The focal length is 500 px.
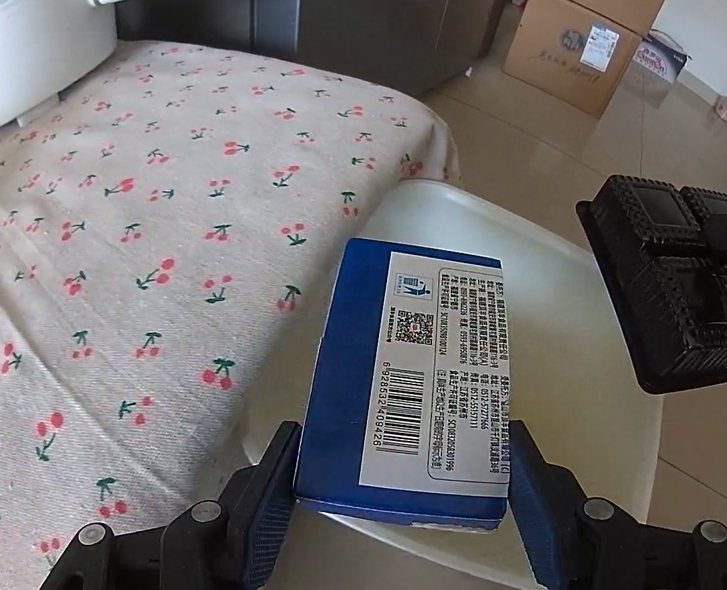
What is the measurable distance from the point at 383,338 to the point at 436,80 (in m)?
0.856

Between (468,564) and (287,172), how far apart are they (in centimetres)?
20.0

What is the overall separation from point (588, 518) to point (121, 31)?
741 mm

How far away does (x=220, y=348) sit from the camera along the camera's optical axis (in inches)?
5.37

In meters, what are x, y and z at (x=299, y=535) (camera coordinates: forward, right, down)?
(0.365, -0.070, 0.241)

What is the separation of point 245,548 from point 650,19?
1267mm

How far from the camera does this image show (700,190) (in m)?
0.170

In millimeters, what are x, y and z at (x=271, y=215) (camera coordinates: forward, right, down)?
(177, -40, -35)

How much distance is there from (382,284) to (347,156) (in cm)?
11.6

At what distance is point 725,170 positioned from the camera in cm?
108.4

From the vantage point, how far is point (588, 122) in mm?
965

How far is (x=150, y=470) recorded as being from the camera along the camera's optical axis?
10.9cm

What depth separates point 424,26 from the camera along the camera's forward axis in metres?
0.610

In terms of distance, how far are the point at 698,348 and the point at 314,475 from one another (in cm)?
14.7

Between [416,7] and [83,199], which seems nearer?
[83,199]

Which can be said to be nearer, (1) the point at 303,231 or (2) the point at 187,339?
(2) the point at 187,339

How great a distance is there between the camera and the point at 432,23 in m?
0.624

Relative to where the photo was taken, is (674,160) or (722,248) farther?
(674,160)

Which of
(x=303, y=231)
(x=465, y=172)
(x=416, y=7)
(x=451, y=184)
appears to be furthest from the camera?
(x=465, y=172)

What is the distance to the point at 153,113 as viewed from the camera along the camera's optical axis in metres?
0.234

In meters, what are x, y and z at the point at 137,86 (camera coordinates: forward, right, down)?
(0.262, -0.182, -0.167)

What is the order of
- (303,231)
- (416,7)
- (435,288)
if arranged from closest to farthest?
(435,288), (303,231), (416,7)

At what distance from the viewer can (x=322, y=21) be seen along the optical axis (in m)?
0.400
